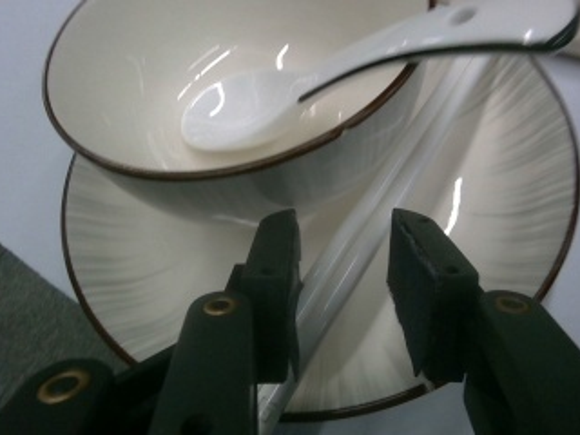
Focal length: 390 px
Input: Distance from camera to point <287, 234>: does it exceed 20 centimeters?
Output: No
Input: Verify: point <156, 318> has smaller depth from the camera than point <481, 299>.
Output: No
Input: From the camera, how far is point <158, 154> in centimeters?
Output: 14.8 centimeters from the camera.
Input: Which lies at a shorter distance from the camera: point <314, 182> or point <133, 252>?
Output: It looks like point <314, 182> is nearer.
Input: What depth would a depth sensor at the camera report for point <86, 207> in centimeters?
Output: Roughly 15.3 centimeters from the viewpoint.
